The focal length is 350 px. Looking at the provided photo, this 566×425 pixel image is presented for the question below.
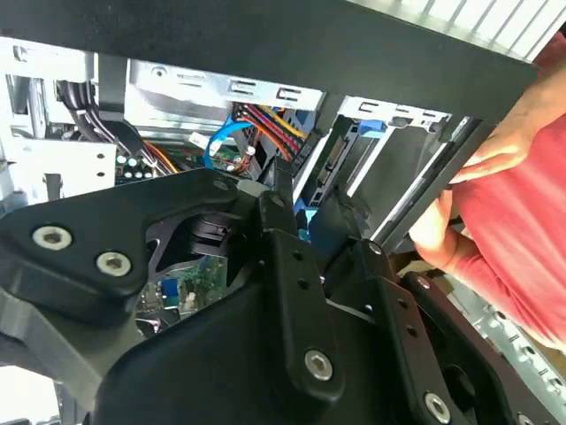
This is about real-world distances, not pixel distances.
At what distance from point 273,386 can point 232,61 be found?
11.1 cm

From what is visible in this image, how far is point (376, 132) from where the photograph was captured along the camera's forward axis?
0.201 m

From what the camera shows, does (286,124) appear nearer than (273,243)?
No

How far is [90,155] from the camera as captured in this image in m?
0.148

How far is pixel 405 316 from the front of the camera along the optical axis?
91 mm

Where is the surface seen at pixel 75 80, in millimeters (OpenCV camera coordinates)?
(-71, -44, 119)

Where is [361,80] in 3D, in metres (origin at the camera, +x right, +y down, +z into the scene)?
(0.036, -0.059, 0.158)

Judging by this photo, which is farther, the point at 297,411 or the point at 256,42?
the point at 256,42

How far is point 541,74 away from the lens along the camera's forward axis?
1.674ft

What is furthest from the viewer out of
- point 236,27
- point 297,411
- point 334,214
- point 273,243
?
point 334,214

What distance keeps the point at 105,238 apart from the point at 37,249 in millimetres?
13

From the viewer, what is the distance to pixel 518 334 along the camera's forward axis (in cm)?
220.3

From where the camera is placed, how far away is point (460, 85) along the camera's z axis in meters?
0.183

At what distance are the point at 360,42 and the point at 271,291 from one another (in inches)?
4.47

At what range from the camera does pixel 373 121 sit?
0.667 ft

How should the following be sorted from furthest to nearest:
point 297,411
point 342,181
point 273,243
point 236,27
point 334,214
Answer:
point 342,181 → point 334,214 → point 236,27 → point 273,243 → point 297,411

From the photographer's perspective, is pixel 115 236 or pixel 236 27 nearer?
pixel 115 236

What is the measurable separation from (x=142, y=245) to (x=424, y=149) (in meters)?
0.229

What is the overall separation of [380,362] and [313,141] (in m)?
0.106

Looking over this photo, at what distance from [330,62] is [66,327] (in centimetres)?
13.1

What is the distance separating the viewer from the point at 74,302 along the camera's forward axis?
0.064 metres

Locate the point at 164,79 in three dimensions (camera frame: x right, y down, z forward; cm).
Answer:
(-4.4, -4.9, 13.0)

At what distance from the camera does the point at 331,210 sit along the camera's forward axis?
0.503 feet
